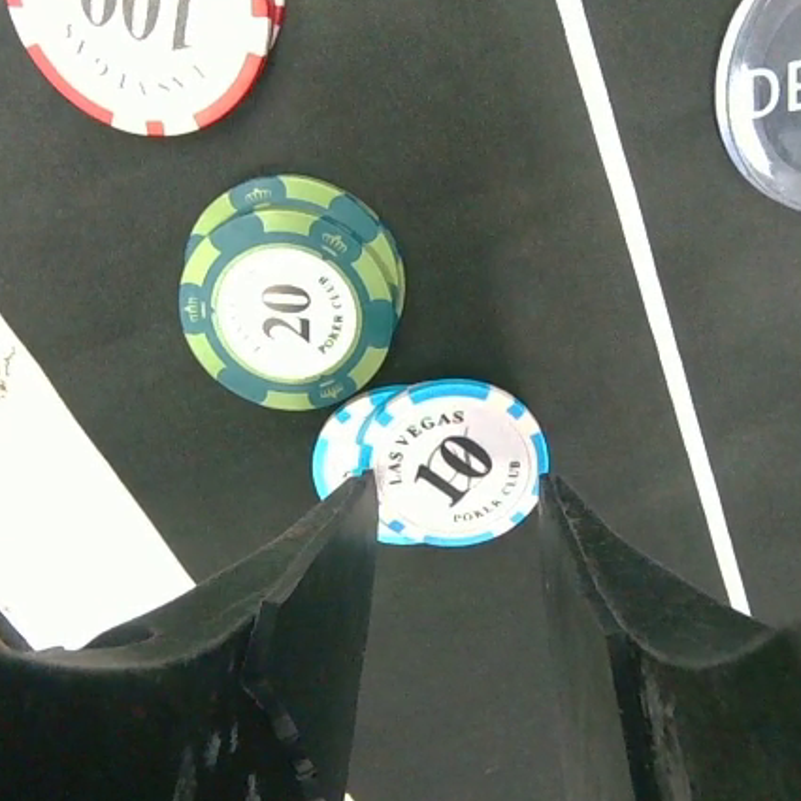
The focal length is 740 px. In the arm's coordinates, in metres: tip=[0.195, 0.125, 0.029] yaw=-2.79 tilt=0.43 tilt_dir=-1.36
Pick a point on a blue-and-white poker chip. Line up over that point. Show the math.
Blue-and-white poker chip: pixel (455, 451)
Going straight down, the gripper lands at: (455, 481)
Offset right in the image: about -0.001 m
Offset up in the image: about 0.007 m
Image right, in the arm's axes = (cos(yaw), sin(yaw)) = (cos(-2.79), sin(-2.79)) = (-0.939, -0.344)
Image up, in the arm's axes = (-sin(yaw), cos(yaw)) = (0.344, -0.939)
Move = offset right * image right + offset up * image up = -0.001 * (-0.939, -0.344) + 0.007 * (0.344, -0.939) = (0.003, -0.006) m
Target = tip + move = (0.195, 0.125) + (0.003, -0.006) = (0.198, 0.119) m
Distance to move = sqrt(0.003^2 + (-0.006)^2) = 0.007 m
Lined up already (within 0.02 m)? 0.007 < 0.02, so yes
